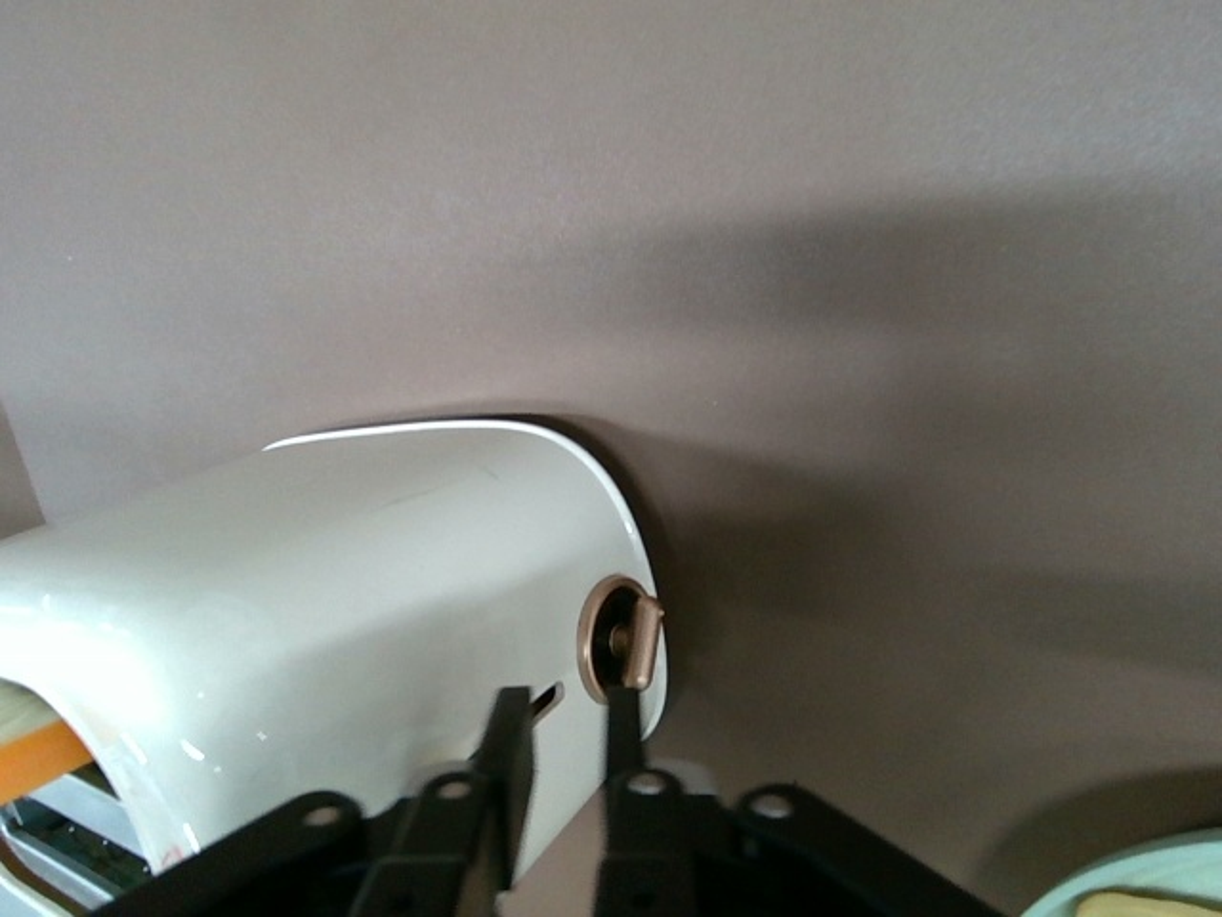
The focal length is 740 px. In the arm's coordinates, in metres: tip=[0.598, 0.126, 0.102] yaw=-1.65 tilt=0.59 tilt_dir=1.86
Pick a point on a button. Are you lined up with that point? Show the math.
Button: at (631, 635)
Where the gripper would land: (771, 524)
Gap right in the image ~ -0.029 m
Gap up in the image ~ -0.028 m
Image right, in the arm's axes = (cos(yaw), sin(yaw)) = (cos(-1.65), sin(-1.65)) = (-0.079, -0.997)
Image up, in the arm's axes = (-sin(yaw), cos(yaw)) = (0.997, -0.079)
Move = gap right * image right + gap up * image up = -0.029 * (-0.079, -0.997) + (-0.028) * (0.997, -0.079) = (-0.026, 0.031) m
Target = tip + move = (0.598, 0.126) + (-0.026, 0.031) = (0.572, 0.157) m
Distance to move = sqrt((-0.026)**2 + 0.031**2) = 0.040 m
Lined up (within 0.02 m)? 0.040 >= 0.02, so no
